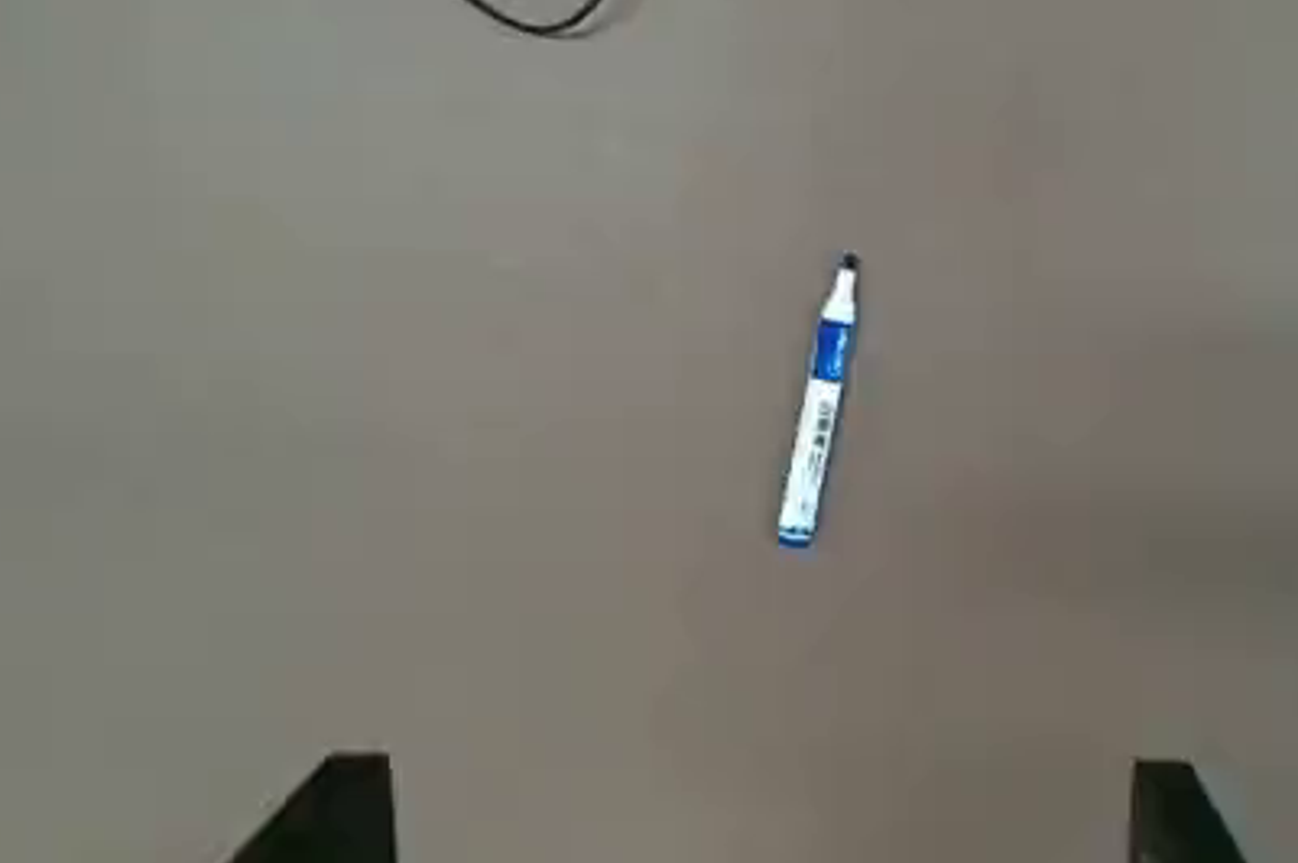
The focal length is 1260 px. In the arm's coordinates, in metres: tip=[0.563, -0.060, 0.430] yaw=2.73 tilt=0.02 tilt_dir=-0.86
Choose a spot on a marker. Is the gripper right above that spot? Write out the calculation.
Marker: pixel (822, 400)
Going straight down, the gripper lands at: (850, 371)
Error right in the image ≈ -0.012 m
Error up in the image ≈ -0.012 m
Image right, in the arm's axes = (cos(yaw), sin(yaw)) = (cos(2.73), sin(2.73)) = (-0.916, 0.400)
Image up, in the arm's axes = (-sin(yaw), cos(yaw)) = (-0.400, -0.916)
Move = error right × image right + error up × image up = -0.012 × (-0.916, 0.400) + (-0.012) × (-0.400, -0.916) = (0.016, 0.006) m
Target = tip + move = (0.563, -0.060) + (0.016, 0.006) = (0.579, -0.054) m
Length of the move = √(0.016² + 0.006²) = 0.017 m
Lined up (within 0.02 m)? 0.017 < 0.02, so yes
